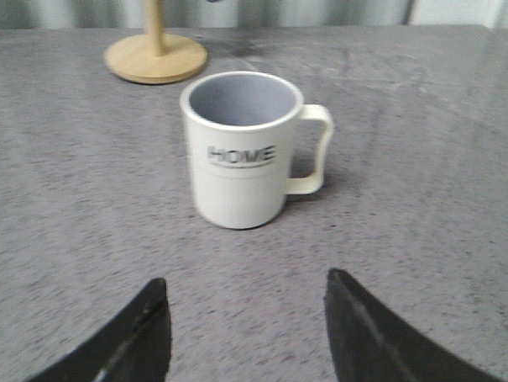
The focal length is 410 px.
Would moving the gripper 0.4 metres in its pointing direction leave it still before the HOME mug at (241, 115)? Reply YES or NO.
NO
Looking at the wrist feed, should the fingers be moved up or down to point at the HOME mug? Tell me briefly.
Move the hand up.
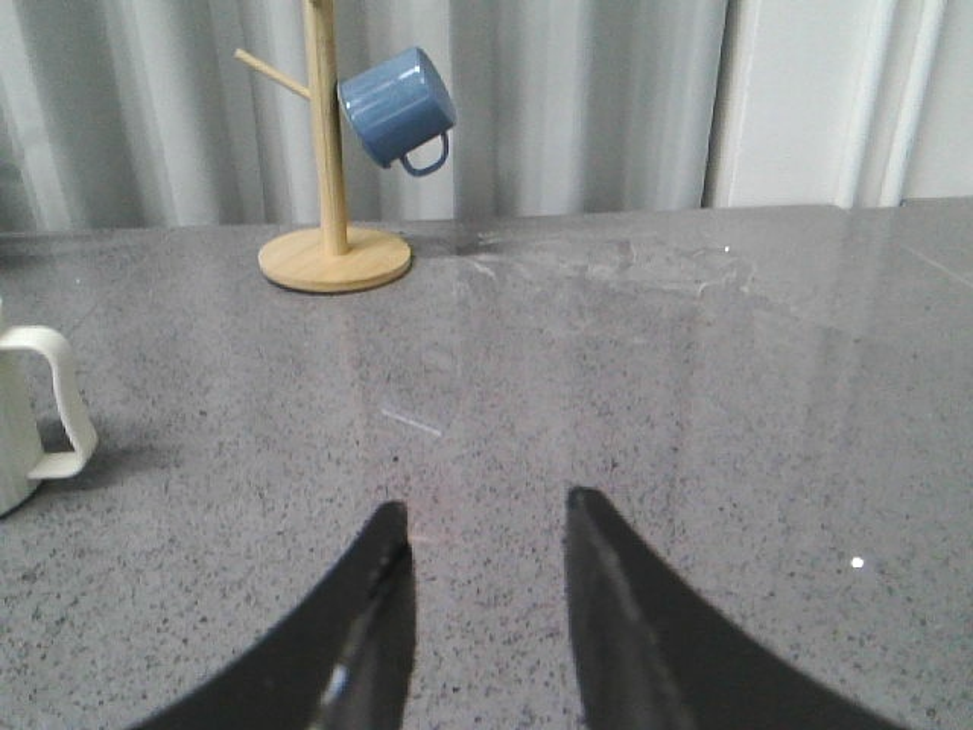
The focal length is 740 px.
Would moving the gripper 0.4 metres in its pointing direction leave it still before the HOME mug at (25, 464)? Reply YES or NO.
NO
